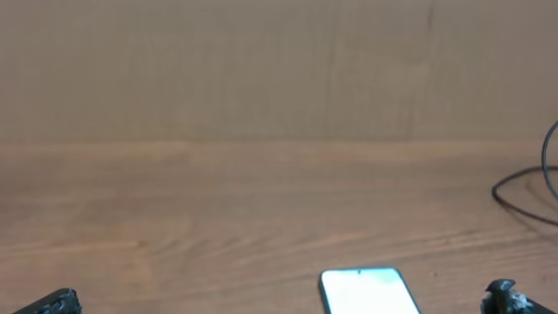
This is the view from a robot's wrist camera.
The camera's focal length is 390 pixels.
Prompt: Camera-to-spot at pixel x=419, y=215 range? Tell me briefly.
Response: 18.2 inches, roughly.

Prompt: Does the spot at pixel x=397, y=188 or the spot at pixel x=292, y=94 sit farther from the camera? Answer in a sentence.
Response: The spot at pixel x=292, y=94 is the farther one.

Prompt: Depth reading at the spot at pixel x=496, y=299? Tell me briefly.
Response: Close to 3.4 inches.

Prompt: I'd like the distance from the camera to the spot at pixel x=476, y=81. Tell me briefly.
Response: 25.4 inches or so.

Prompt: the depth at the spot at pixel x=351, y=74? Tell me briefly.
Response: 24.3 inches.

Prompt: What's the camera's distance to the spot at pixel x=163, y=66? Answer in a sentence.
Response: That's 22.9 inches.

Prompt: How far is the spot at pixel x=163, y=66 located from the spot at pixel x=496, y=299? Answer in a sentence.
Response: The distance is about 22.4 inches.

